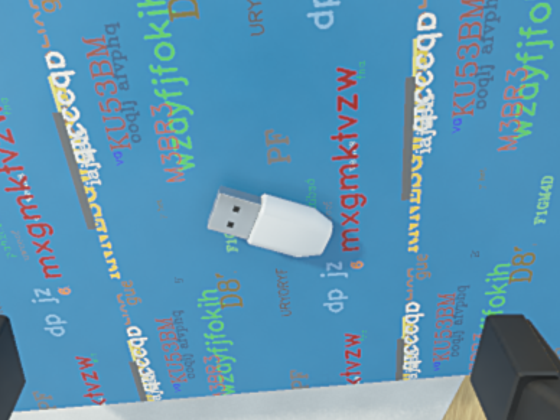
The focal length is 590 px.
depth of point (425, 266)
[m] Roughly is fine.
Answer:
Roughly 0.18 metres.
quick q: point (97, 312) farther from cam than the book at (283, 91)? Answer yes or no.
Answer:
yes
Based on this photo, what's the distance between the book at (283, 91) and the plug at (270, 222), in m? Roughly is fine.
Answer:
Straight line: 0.04 metres.
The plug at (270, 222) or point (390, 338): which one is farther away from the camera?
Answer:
Point (390, 338) is further away.
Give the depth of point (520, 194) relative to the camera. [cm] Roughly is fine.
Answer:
Estimated at 17 centimetres.
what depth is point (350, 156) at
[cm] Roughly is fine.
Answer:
Close to 16 centimetres.
